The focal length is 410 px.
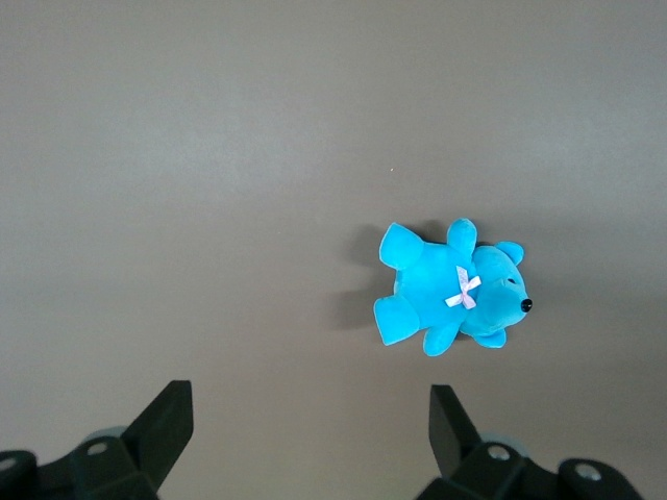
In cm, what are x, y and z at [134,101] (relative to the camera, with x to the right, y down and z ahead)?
(-26.1, -20.0, 52.0)

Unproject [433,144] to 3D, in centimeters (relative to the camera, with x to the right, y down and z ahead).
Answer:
(12.2, -14.0, 50.9)

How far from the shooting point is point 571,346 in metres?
0.545

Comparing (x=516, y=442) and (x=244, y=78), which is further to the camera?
(x=516, y=442)

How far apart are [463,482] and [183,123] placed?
537mm

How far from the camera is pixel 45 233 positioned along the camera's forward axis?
1.835 feet

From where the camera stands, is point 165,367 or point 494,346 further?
point 165,367

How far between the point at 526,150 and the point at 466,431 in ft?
1.560

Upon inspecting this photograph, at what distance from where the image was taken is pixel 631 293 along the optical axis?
1.735ft

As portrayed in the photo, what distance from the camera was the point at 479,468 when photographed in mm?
92

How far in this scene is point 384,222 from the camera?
21.43 inches

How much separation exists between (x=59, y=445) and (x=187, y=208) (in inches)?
17.99

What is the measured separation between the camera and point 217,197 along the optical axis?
537 millimetres

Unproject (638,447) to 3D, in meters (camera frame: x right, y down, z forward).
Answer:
(0.425, 0.270, 0.567)

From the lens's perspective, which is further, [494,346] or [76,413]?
[76,413]

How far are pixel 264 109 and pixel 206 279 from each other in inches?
9.45

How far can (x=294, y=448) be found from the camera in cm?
60.0

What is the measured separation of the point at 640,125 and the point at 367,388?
0.486m

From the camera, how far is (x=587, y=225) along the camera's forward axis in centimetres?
51.6

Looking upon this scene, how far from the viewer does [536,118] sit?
0.497 metres

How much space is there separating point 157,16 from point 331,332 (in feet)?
1.524
